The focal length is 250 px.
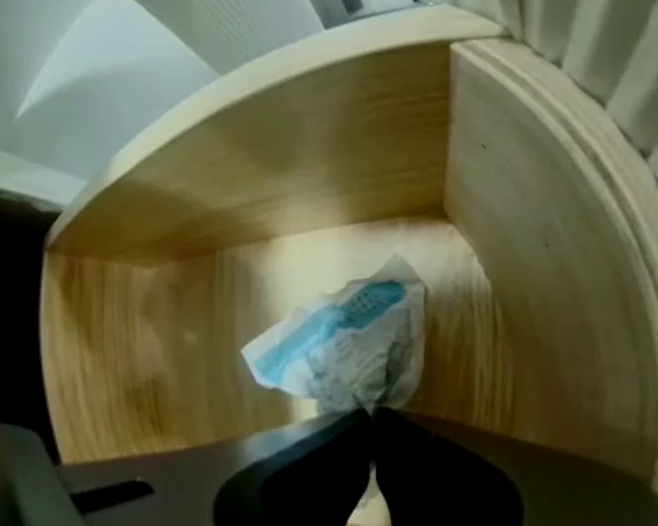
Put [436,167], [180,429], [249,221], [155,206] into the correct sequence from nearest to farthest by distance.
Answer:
[436,167] → [155,206] → [249,221] → [180,429]

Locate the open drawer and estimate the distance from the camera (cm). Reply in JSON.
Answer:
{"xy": [277, 169], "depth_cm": 8.9}

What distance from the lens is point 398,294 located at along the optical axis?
110 millimetres

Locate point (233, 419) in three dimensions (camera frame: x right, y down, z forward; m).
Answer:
(-0.075, 0.113, 0.162)

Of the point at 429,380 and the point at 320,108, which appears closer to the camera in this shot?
the point at 320,108

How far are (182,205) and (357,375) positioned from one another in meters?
0.110

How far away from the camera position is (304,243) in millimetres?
155

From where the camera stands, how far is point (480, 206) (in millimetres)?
78

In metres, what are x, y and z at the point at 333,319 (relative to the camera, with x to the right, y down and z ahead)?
(0.002, 0.026, 0.112)

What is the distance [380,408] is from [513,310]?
0.238 ft

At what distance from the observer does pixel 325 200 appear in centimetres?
11.5

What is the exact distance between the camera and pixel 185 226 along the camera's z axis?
0.445 ft

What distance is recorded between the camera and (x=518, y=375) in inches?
3.68

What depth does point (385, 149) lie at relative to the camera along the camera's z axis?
0.255 ft

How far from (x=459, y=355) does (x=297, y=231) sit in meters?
0.116

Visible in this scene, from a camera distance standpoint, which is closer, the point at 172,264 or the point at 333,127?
the point at 333,127

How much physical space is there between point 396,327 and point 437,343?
3.0 cm

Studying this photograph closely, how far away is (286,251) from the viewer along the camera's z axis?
159 millimetres
